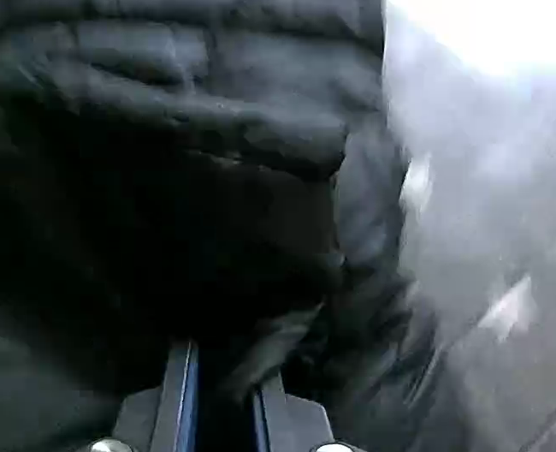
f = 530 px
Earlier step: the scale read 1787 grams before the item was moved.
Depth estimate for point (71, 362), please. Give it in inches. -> About 6.3 inches.
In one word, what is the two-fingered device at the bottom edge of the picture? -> Gripper
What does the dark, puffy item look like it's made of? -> It seems to be made of a soft, padded fabric, possibly a synthetic one.
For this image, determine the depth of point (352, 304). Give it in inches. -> About 6.5 inches.
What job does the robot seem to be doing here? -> Handling a dark fabric item
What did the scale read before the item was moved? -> 1787 grams
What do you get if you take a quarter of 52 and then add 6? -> A quarter of 52 is 13, and adding 6 gives 19.
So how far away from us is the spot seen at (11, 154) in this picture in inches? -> About 6.6 inches.
